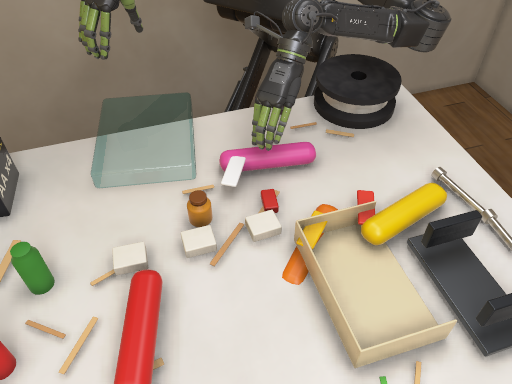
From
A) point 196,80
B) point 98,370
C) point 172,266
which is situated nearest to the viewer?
point 98,370

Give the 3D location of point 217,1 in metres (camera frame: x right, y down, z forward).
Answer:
(-0.110, -0.543, 1.304)

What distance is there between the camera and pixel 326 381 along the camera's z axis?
70.5 cm

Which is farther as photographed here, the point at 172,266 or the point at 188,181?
the point at 188,181

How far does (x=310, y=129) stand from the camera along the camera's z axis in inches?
44.60

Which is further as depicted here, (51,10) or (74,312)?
(51,10)

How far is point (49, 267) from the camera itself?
851mm

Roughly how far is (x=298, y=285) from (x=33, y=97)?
154.4 centimetres

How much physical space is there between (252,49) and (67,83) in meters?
0.795

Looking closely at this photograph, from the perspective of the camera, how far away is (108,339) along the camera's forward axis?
75.3 centimetres

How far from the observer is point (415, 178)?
1013 millimetres

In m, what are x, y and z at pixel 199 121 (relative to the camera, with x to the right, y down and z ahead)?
(-0.143, -0.178, 1.156)

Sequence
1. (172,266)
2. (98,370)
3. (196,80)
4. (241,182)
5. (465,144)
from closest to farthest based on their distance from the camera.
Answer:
(98,370), (172,266), (241,182), (196,80), (465,144)

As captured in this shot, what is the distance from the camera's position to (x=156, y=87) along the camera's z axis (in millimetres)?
2013

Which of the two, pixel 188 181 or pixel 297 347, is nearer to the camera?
pixel 297 347

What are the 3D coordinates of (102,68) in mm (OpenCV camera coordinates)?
(-630, -507, 1877)

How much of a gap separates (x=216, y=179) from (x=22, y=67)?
1.208 metres

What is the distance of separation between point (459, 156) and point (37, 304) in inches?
36.88

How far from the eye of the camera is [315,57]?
5.600 feet

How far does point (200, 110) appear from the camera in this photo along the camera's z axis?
217.0cm

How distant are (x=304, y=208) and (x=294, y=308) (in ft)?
0.768

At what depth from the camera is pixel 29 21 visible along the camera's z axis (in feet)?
5.470

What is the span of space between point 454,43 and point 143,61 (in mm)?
1579
